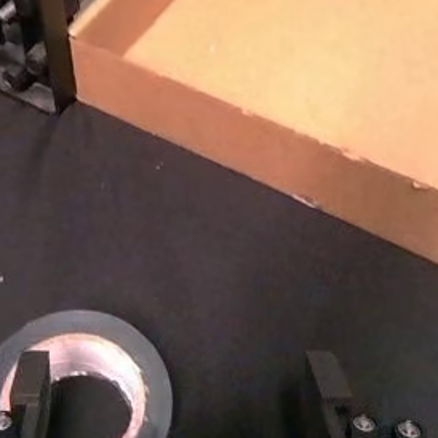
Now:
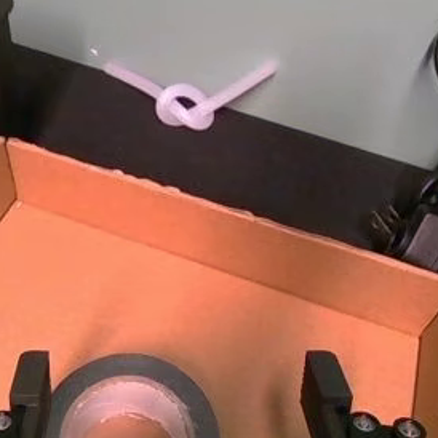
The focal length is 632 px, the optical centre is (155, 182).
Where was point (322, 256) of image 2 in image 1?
out of view
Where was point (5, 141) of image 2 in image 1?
out of view
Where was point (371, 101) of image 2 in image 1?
out of view
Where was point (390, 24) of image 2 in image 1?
out of view
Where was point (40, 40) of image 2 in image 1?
out of view
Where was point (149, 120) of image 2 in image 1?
out of view
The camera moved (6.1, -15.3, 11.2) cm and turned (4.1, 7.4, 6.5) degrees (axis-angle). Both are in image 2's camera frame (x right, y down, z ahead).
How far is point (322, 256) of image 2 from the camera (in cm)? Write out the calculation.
Match in image 1: out of view, so can't triangulate
Estimated depth ~ 24.7 cm
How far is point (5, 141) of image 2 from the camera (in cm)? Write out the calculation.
Match in image 1: out of view, so can't triangulate
Estimated depth ~ 27.7 cm
